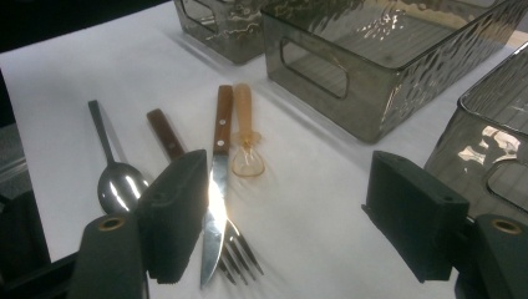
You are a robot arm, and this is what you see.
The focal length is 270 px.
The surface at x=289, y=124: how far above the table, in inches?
0.0 inches
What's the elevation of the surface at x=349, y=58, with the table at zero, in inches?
2.8 inches
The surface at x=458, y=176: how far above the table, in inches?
1.2 inches
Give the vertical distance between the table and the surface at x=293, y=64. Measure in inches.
1.4 inches
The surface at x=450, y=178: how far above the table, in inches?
1.0 inches
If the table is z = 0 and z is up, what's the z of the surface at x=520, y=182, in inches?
0.8 inches
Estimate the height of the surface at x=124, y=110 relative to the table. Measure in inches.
0.0 inches
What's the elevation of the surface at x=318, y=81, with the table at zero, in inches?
1.2 inches
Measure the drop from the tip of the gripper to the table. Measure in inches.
3.7 inches
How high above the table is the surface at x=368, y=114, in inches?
1.3 inches
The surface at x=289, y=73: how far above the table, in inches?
1.0 inches
